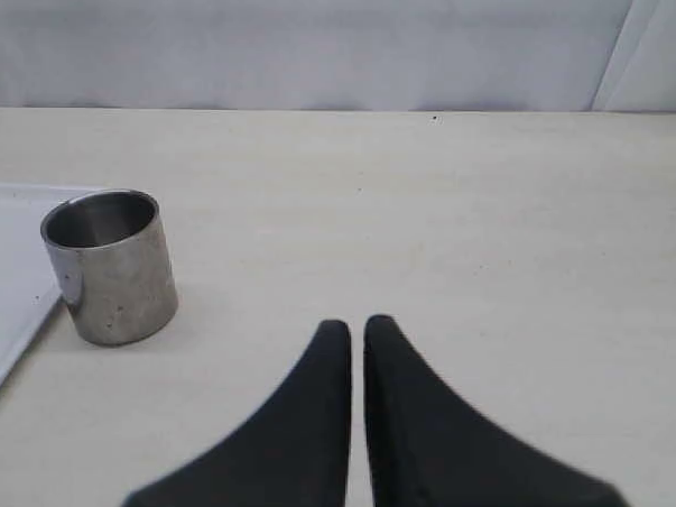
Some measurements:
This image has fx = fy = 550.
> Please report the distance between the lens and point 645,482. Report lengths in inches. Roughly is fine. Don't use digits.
twelve inches
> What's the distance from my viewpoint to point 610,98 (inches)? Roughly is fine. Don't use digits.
twenty-seven inches
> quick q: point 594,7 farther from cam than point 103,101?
no
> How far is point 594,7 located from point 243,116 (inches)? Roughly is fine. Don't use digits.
seventeen inches
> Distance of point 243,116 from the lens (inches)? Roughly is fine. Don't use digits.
twenty-seven inches
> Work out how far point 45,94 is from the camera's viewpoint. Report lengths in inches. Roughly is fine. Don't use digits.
twenty-nine inches
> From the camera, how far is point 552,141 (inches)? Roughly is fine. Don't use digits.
twenty-five inches
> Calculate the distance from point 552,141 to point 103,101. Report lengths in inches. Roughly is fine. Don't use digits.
twenty-three inches
